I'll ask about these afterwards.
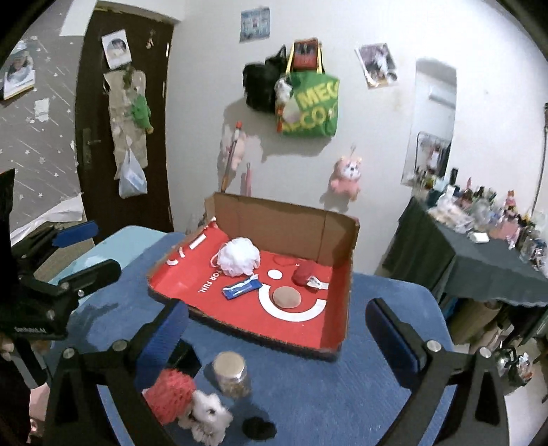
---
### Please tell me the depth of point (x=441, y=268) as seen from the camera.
Approximately 0.623 meters.

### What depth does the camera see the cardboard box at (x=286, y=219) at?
Approximately 0.492 meters.

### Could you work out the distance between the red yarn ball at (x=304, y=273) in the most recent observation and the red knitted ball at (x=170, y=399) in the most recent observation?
Approximately 0.343 meters.

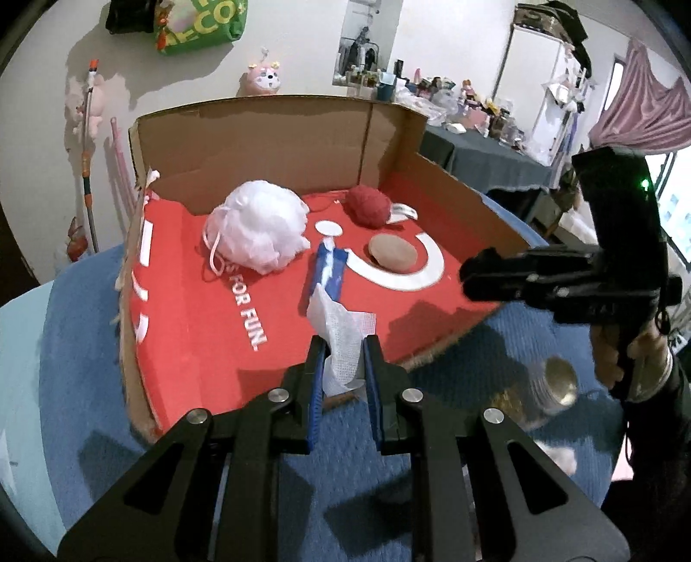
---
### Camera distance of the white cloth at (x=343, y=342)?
Approximately 0.121 meters.

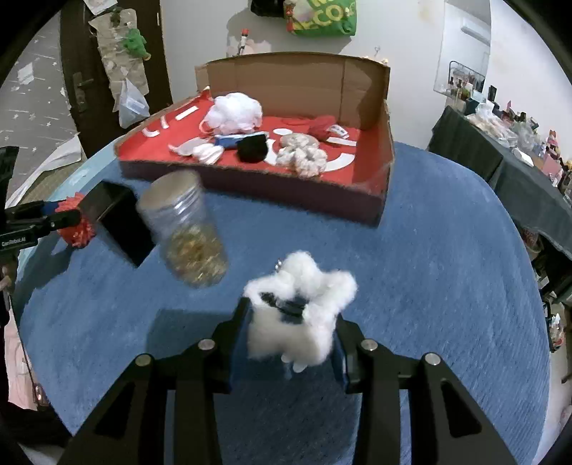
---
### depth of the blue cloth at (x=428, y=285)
Approximately 0.152 meters.

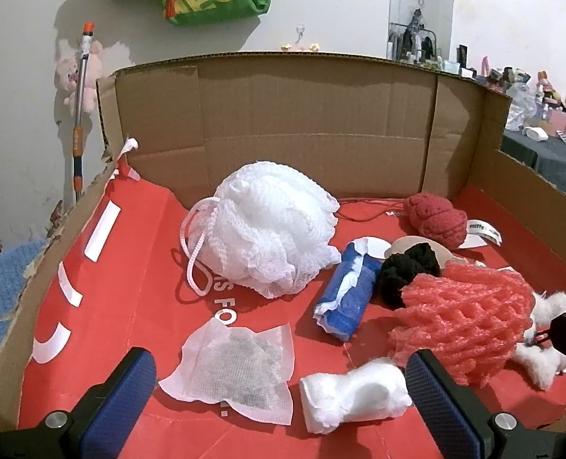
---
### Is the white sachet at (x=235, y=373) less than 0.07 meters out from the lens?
No.

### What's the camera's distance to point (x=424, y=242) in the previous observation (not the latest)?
Approximately 0.180 meters.

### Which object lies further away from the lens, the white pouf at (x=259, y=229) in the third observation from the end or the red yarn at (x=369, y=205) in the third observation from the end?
The red yarn.

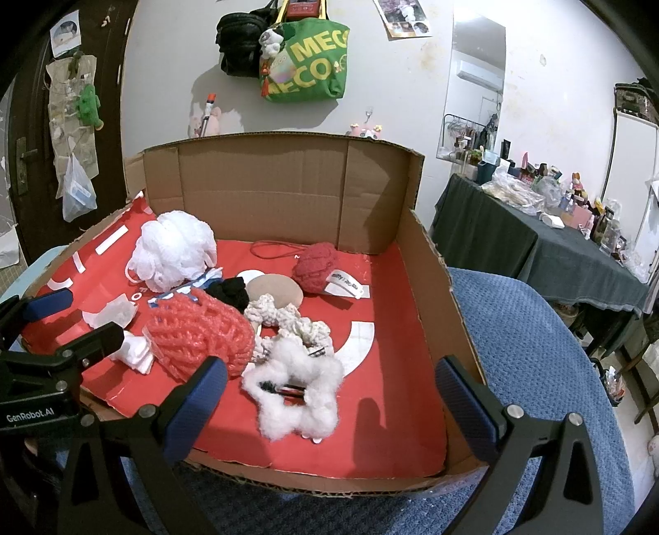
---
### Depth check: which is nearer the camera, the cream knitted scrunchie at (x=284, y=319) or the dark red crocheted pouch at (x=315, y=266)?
The cream knitted scrunchie.

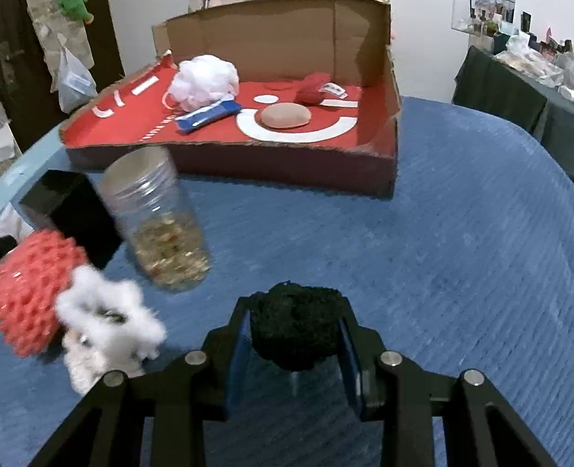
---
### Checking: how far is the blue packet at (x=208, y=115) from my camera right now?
Approximately 0.287 meters.

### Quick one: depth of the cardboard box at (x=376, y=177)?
Approximately 0.185 meters.

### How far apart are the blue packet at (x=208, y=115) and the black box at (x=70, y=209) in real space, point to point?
Approximately 0.194 meters.

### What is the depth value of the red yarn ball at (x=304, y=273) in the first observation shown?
Approximately 0.436 meters.

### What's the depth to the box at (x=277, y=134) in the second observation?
Approximately 0.267 meters.

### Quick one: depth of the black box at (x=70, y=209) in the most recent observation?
Approximately 0.140 meters.

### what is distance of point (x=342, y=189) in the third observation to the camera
Approximately 0.164 meters.

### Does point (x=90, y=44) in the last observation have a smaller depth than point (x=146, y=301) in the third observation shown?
No.

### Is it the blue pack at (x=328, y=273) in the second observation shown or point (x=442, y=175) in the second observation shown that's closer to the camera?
The blue pack at (x=328, y=273) in the second observation shown.

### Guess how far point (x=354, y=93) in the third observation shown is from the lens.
Approximately 0.292 meters.

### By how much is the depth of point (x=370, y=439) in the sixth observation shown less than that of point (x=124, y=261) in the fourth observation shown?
0.084 meters.

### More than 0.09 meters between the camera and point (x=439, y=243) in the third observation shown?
Yes.

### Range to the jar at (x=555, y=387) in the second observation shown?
Approximately 0.116 meters.

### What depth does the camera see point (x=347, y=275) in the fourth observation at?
Approximately 0.184 meters.

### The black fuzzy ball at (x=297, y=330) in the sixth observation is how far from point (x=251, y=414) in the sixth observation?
Approximately 0.056 meters.

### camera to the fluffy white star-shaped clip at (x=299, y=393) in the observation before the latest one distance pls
Approximately 0.140 meters.

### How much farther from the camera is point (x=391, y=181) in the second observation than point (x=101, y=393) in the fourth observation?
0.322 meters.

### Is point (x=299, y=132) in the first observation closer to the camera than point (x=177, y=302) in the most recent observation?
No.

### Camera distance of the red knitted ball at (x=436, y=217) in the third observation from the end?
Approximately 0.243 meters.

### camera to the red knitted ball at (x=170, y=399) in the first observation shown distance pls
Approximately 0.160 meters.

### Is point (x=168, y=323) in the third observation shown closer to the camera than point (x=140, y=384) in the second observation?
No.

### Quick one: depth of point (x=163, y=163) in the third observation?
Approximately 0.203 meters.

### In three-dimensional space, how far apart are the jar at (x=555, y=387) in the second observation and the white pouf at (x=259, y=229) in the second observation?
Approximately 0.243 meters.

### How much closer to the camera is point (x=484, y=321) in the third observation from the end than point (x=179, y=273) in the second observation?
0.081 meters.

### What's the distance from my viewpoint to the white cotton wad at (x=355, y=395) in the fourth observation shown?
Approximately 0.117 meters.

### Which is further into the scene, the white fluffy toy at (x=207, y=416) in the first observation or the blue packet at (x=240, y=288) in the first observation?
The blue packet.

